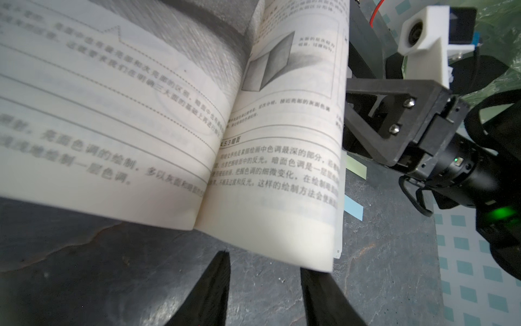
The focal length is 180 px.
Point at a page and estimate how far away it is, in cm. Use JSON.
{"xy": [285, 91], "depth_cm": 10.6}
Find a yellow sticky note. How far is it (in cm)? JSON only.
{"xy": [355, 166], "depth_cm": 28.0}
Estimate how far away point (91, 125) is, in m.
0.08
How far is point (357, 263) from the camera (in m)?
0.24
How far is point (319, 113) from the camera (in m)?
0.10
